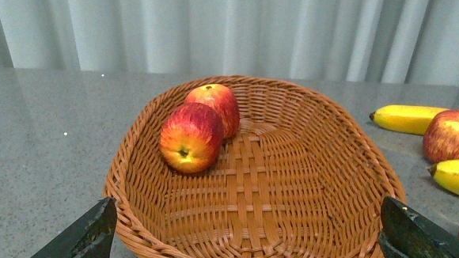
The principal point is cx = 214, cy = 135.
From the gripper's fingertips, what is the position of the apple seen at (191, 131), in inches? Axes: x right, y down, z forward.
(-1.2, -1.0, 8.2)
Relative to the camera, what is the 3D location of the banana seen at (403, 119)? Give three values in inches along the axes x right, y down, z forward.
(10.7, -1.0, 17.7)
